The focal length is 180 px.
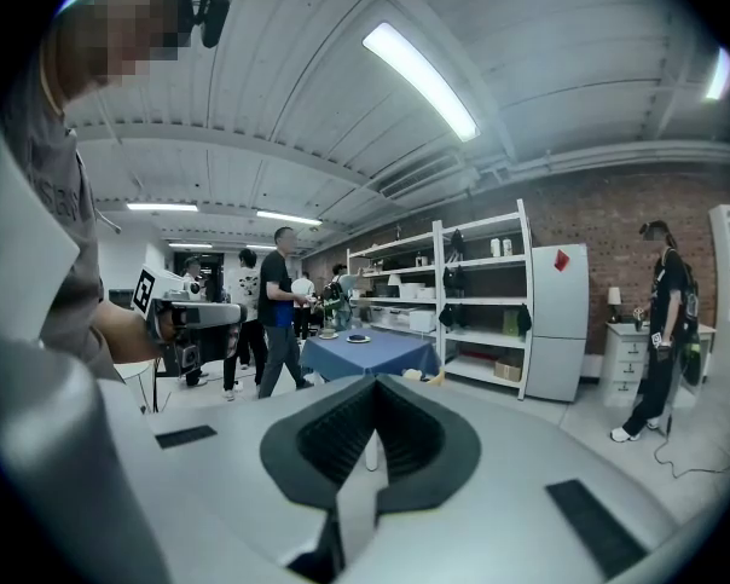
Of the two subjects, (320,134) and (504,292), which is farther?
(504,292)

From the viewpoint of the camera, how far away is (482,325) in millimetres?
2175

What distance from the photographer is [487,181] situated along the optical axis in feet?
6.305

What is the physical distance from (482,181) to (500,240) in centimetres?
85.5

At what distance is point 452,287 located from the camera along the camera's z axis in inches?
75.18

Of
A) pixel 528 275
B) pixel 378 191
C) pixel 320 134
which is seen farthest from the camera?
pixel 378 191

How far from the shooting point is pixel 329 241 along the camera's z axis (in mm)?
5523

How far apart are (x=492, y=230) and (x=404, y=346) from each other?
178.3cm

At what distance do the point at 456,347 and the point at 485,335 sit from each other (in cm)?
69.0

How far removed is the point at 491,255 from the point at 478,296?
1.959 ft

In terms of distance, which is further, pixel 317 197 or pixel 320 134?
pixel 317 197

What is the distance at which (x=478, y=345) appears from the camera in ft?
7.139

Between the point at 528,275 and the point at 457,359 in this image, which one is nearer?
the point at 528,275

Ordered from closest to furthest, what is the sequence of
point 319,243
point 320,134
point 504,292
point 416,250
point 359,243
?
point 320,134 < point 504,292 < point 416,250 < point 359,243 < point 319,243

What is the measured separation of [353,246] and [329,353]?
381.4cm

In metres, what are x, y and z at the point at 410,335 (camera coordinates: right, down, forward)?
(0.636, 0.619, 2.491)

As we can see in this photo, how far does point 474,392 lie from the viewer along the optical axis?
5.480 feet

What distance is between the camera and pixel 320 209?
142.83 inches

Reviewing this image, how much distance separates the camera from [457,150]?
5.212ft

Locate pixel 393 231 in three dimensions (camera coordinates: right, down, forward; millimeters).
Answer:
(569, -1224, 3532)

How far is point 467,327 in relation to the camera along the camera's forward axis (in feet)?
7.310

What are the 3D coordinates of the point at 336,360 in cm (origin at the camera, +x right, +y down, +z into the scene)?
(-17.7, 42.5, 108.5)

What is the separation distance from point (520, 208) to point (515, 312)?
3.552 feet
